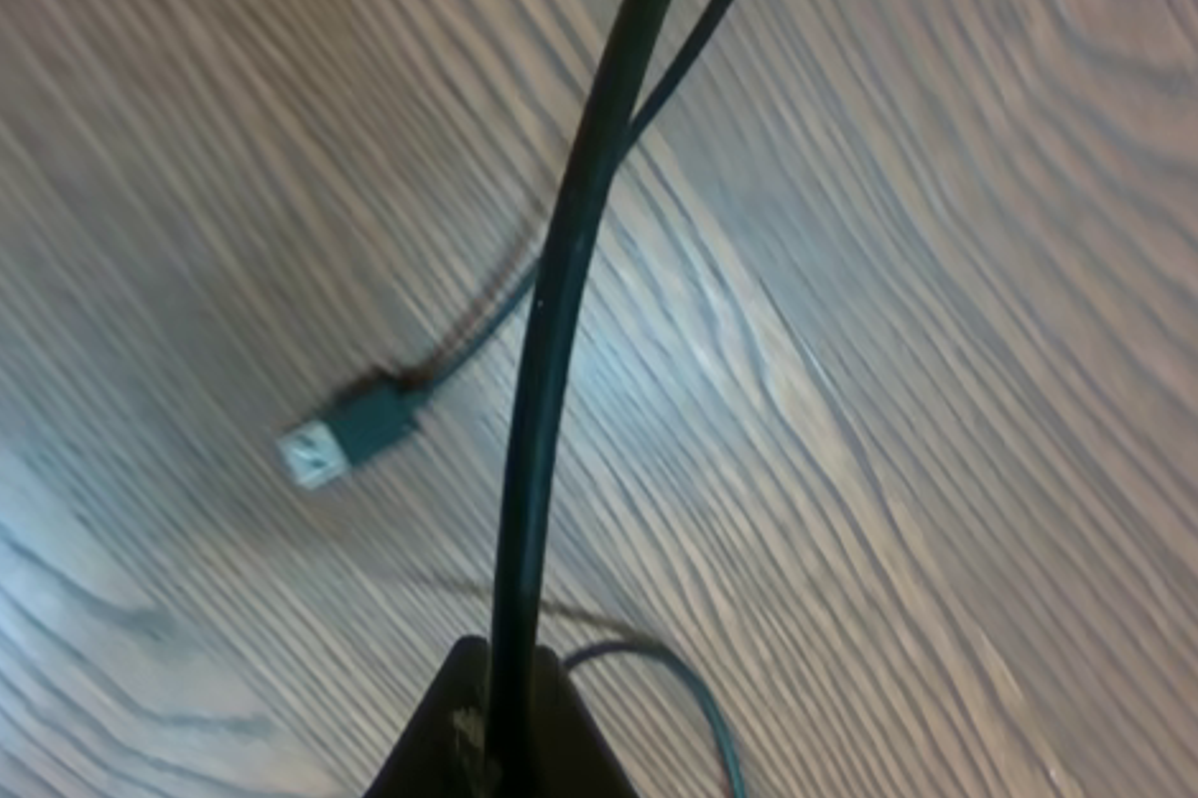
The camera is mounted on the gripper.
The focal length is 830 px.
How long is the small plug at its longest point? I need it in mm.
Around 34 millimeters
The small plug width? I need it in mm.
Around 15 millimeters
